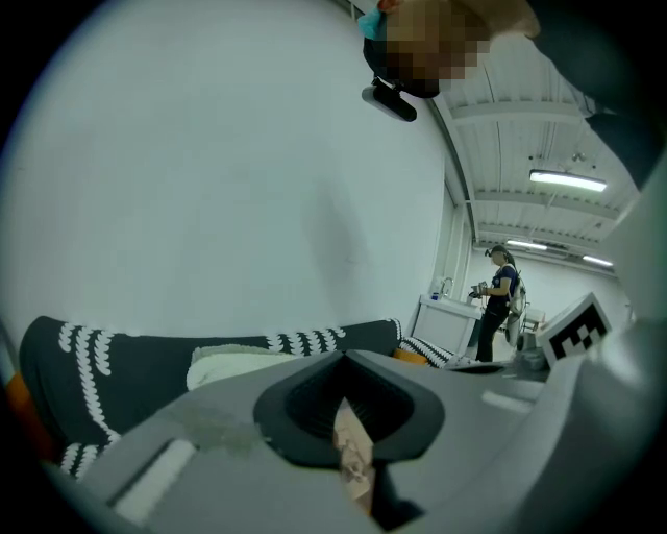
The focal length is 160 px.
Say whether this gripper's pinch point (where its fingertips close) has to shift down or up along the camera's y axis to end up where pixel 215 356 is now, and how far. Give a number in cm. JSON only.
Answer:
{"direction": "down", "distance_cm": 11.8}

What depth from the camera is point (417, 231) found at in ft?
3.382

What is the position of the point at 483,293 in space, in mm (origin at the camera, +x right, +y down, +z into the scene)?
(1703, 245, 1478)

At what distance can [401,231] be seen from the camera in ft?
2.881

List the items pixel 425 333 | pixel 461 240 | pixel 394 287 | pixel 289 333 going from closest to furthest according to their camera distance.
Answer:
pixel 289 333, pixel 394 287, pixel 425 333, pixel 461 240

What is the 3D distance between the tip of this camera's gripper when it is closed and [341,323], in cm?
56.0

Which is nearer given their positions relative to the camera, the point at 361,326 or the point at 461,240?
the point at 361,326

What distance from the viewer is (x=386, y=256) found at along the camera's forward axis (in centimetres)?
79.9

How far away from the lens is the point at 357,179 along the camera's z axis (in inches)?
23.25

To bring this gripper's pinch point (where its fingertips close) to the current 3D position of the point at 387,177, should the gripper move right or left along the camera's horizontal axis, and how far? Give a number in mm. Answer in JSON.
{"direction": "right", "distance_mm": 239}

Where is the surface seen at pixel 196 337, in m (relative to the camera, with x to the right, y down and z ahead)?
(-0.353, 0.160, 0.298)

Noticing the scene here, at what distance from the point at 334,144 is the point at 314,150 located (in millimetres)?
102

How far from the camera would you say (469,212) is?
3.060 m

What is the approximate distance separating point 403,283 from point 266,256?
2.820 feet

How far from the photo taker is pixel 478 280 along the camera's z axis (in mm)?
4221

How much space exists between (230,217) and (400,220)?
2.716 feet

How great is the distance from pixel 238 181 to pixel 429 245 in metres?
1.395

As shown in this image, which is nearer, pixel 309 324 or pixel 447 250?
pixel 309 324

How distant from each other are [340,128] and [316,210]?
0.366 meters

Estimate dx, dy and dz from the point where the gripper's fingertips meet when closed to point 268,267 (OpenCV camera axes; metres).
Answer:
(-0.203, -0.068, 0.308)

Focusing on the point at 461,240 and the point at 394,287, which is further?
the point at 461,240

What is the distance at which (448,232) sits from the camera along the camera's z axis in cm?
248.6

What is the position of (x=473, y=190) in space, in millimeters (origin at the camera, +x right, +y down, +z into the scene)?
(2443, -1499, 2154)

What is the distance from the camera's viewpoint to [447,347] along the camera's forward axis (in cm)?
104.0

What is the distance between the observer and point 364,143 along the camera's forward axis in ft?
1.911

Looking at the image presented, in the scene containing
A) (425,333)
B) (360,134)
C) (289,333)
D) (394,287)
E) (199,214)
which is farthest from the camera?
(425,333)

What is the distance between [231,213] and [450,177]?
2.885 meters
